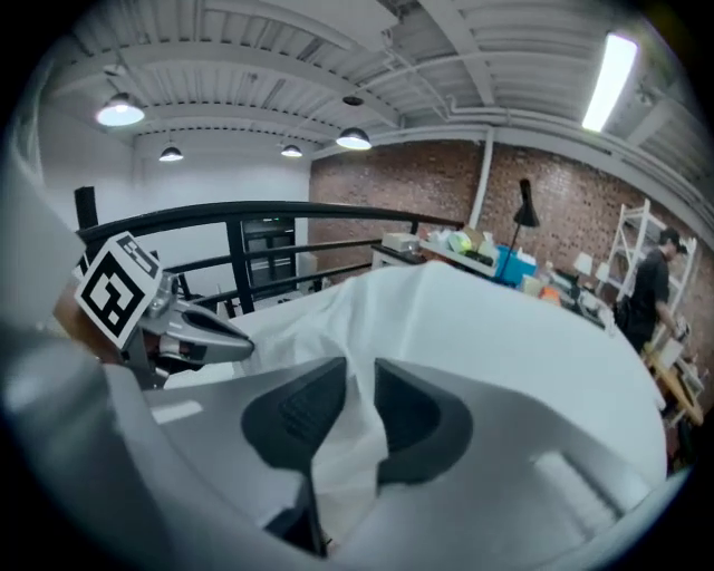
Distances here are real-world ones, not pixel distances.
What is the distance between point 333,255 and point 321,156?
3367 millimetres

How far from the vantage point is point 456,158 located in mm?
2240

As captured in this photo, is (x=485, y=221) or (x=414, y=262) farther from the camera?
(x=485, y=221)

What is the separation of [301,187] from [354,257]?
3.488 meters

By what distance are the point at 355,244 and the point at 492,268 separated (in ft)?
2.578

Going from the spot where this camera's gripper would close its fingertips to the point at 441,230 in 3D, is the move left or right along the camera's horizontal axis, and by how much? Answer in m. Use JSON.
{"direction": "right", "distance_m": 1.474}

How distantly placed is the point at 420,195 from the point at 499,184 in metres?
1.404

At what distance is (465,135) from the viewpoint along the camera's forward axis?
6.443 feet

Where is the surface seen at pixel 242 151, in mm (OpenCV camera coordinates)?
(-3405, -3726, 3632)

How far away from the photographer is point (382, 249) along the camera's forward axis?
102.4 cm

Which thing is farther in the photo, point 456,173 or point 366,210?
point 456,173

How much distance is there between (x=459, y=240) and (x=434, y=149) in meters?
2.900

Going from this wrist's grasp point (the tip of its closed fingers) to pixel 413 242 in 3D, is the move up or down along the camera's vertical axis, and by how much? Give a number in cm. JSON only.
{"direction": "up", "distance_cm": 28.1}

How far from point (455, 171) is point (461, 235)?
8.266 feet

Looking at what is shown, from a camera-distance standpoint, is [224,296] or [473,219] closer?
[224,296]

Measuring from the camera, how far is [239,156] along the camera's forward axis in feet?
11.998

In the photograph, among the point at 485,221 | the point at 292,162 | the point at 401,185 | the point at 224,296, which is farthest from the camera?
the point at 292,162

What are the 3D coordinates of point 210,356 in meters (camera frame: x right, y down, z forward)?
(-0.155, 0.082, 0.132)

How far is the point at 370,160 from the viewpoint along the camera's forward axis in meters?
3.538

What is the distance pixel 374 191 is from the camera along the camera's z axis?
12.072ft

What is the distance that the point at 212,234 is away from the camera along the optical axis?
378.0 cm

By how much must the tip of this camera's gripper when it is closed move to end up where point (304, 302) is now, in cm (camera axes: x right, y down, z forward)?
(-13.2, 1.0, 30.6)

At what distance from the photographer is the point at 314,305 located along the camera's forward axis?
1.331ft

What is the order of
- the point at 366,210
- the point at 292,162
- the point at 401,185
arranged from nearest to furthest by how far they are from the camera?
1. the point at 366,210
2. the point at 401,185
3. the point at 292,162

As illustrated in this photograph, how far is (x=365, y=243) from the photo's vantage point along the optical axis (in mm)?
1138

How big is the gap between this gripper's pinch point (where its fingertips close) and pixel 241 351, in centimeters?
14.3

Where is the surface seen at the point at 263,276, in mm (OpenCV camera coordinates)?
(-3527, -75, 5759)
